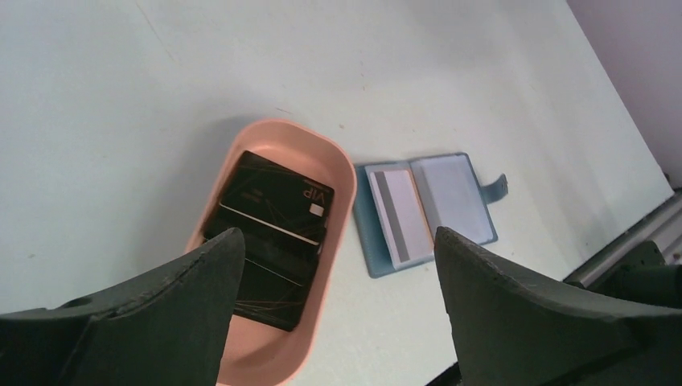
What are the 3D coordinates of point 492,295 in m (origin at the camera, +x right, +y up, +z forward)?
(0.040, -0.027, 0.093)

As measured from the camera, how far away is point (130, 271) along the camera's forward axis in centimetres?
24.2

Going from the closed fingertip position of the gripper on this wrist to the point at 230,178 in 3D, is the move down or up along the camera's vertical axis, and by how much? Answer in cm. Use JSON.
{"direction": "up", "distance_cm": 3.0}

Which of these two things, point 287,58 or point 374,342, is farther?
point 287,58

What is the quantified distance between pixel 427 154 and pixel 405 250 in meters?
0.119

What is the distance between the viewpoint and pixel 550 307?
68 mm

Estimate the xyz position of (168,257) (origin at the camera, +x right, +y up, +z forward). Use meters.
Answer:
(-0.129, -0.047, 0.254)

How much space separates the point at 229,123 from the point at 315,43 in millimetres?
133

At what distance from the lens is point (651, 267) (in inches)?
15.97

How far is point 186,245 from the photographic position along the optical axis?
248mm

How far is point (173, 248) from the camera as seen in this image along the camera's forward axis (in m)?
0.257

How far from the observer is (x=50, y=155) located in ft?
0.800

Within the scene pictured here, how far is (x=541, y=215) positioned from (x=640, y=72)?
0.401 m

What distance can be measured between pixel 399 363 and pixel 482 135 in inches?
10.90

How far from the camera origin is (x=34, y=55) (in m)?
0.258

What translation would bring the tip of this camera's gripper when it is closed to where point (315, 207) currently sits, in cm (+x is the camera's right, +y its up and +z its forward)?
(-2.2, 0.7, 14.9)

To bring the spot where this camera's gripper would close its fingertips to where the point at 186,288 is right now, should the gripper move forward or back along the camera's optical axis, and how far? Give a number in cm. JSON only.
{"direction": "back", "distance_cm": 5.5}

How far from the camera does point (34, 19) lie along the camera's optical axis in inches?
10.44

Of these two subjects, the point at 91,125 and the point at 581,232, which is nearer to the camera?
the point at 91,125

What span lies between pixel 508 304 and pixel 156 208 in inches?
9.98

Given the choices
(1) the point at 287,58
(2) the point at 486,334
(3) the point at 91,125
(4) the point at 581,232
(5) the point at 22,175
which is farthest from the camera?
(4) the point at 581,232

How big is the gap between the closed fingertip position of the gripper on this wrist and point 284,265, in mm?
133

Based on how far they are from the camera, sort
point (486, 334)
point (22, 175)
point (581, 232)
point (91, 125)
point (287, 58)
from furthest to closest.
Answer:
point (581, 232)
point (287, 58)
point (91, 125)
point (22, 175)
point (486, 334)

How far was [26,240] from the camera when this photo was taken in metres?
0.226

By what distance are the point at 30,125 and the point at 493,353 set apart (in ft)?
1.040

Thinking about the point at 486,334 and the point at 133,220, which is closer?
the point at 486,334

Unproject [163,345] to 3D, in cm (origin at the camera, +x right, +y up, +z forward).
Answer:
(-4.3, -3.6, 8.2)
